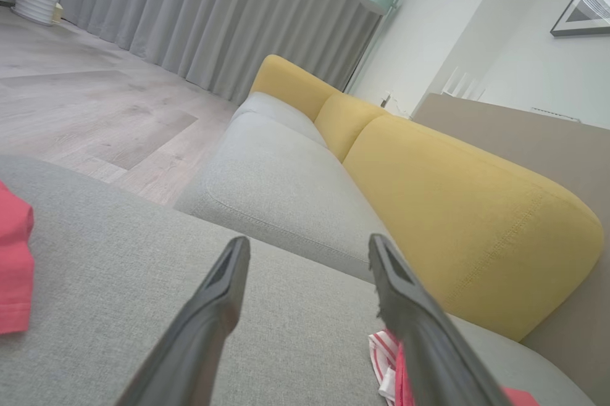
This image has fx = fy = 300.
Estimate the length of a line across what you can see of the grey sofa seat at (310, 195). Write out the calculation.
Physical span ~ 50.3 cm
Endpoints: (211, 158), (382, 222)
Span in the image = sqrt((382 - 211)**2 + (222 - 158)**2) = 183 px
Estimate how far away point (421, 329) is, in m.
0.070
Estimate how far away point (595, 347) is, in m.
0.645
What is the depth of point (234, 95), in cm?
349.9
